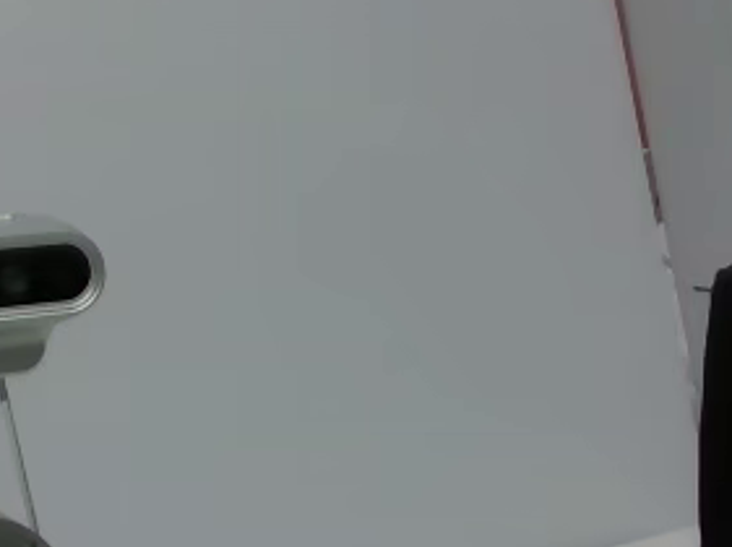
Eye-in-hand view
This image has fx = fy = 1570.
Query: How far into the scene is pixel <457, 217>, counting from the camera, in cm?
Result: Its depth is about 92.7 cm.
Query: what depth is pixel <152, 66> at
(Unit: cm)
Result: Roughly 87.1 cm from the viewpoint.
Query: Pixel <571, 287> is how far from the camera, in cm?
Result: That's 94.8 cm.
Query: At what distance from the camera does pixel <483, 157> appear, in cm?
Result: Depth: 93.1 cm.
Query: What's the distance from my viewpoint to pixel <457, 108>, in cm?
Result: Its depth is about 92.6 cm.
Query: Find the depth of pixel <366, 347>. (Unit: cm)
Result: Roughly 91.0 cm from the viewpoint.
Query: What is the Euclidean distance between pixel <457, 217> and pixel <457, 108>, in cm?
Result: It comes to 6.3 cm.
